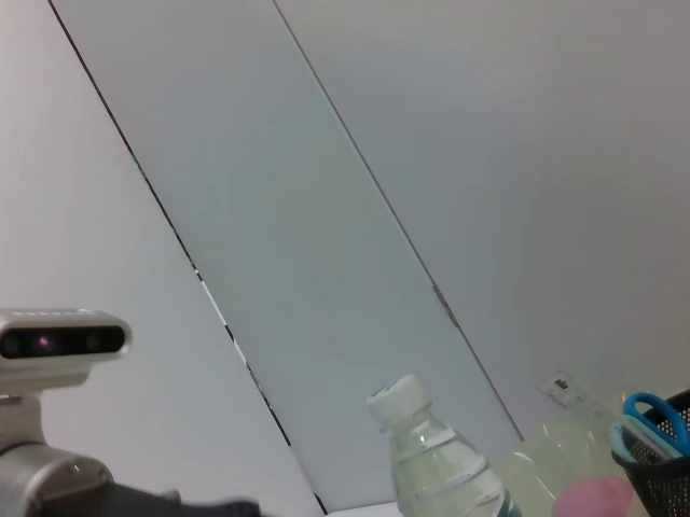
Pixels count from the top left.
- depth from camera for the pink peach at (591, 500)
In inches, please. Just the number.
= 16
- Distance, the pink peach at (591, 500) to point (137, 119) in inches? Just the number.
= 30
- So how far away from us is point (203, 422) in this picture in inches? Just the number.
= 35
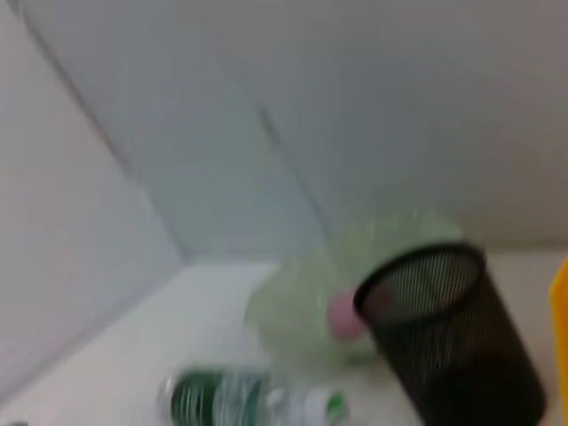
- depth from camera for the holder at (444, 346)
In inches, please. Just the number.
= 11
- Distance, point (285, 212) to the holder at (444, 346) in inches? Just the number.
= 17
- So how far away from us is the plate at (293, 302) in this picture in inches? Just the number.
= 21
